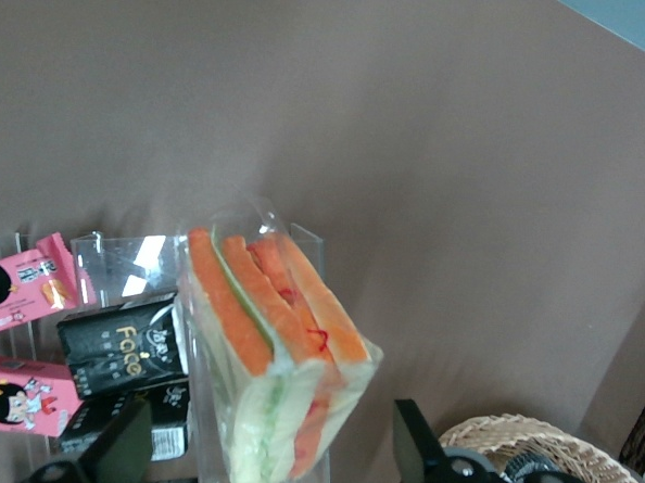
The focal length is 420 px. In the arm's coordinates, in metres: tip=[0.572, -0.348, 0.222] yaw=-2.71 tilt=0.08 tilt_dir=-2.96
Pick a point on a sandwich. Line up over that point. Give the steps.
Sandwich: at (272, 358)
Going straight down, the gripper lands at: (276, 404)
Error right in the picture: about -0.001 m
Error up in the picture: about 0.026 m
Picture right, in the arm's axes = (cos(yaw), sin(yaw)) = (cos(-2.71), sin(-2.71)) = (-0.908, -0.418)
Picture up, in the arm's axes = (-sin(yaw), cos(yaw)) = (0.418, -0.908)
Move = error right * picture right + error up * picture up = -0.001 * (-0.908, -0.418) + 0.026 * (0.418, -0.908) = (0.012, -0.023) m
Target = tip + move = (0.572, -0.348) + (0.012, -0.023) = (0.584, -0.371) m
Length of the move = sqrt(0.012^2 + (-0.023)^2) = 0.026 m
Lined up before moving (within 0.02 m)? 0.026 >= 0.02, so no
